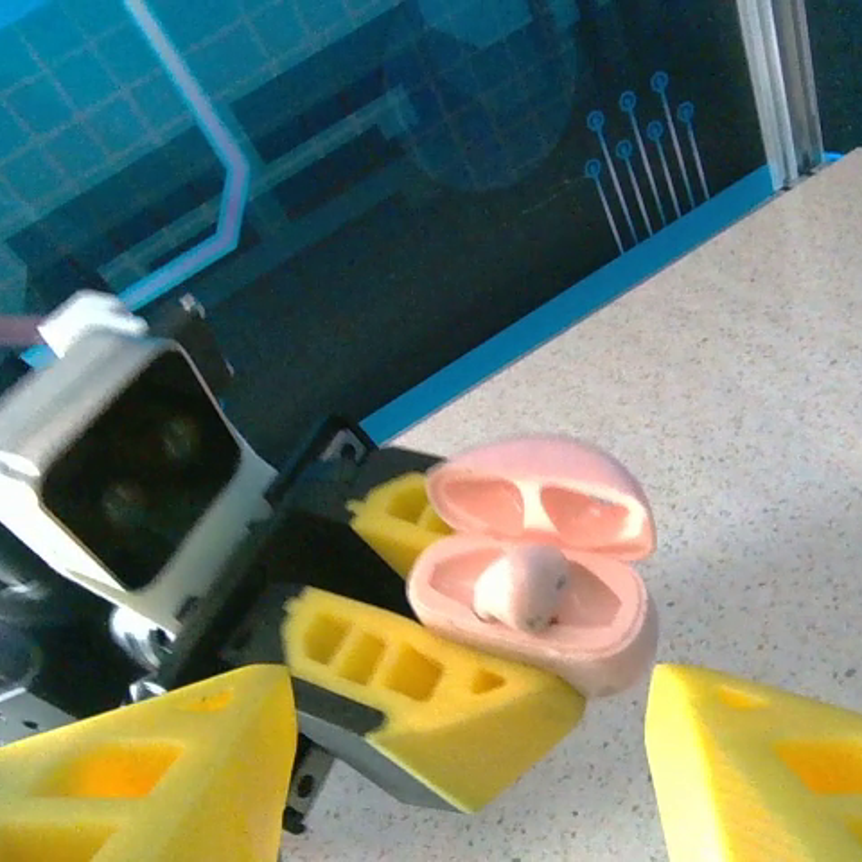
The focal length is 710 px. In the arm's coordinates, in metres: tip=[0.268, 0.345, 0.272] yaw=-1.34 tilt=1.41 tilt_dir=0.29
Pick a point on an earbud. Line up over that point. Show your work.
Earbud: at (519, 589)
Spot straight below the gripper: below the picture
Offset right in the picture: about 0.004 m
Offset up in the picture: about 0.028 m
Picture right, in the arm's axes = (cos(yaw), sin(yaw)) = (cos(-1.34), sin(-1.34)) = (0.229, -0.973)
Picture up, in the arm's axes = (-sin(yaw), cos(yaw)) = (0.973, 0.229)
Move = offset right * picture right + offset up * picture up = 0.004 * (0.229, -0.973) + 0.028 * (0.973, 0.229) = (0.028, 0.003) m
Target = tip + move = (0.268, 0.345) + (0.028, 0.003) = (0.296, 0.348) m
Length of the move = sqrt(0.028^2 + 0.003^2) = 0.028 m
Lined up to begin with (within 0.02 m)? 0.028 >= 0.02, so no
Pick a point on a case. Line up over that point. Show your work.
Case: at (591, 638)
Spot straight below the gripper: below the picture
Offset right in the picture: about 0.014 m
Offset up in the picture: about 0.023 m
Picture right, in the arm's axes = (cos(yaw), sin(yaw)) = (cos(-1.34), sin(-1.34)) = (0.229, -0.973)
Picture up, in the arm's axes = (-sin(yaw), cos(yaw)) = (0.973, 0.229)
Move = offset right * picture right + offset up * picture up = 0.014 * (0.229, -0.973) + 0.023 * (0.973, 0.229) = (0.026, -0.008) m
Target = tip + move = (0.268, 0.345) + (0.026, -0.008) = (0.294, 0.337) m
Length of the move = sqrt(0.026^2 + (-0.008)^2) = 0.027 m
Lined up to begin with (within 0.02 m)? 0.027 >= 0.02, so no
